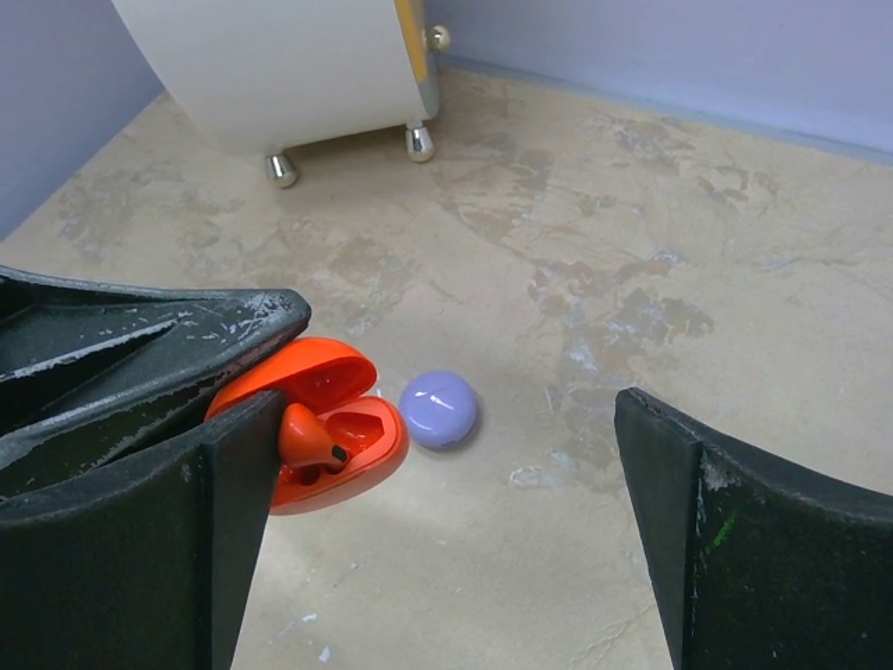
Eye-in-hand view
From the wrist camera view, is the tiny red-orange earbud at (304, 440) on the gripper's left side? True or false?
True.
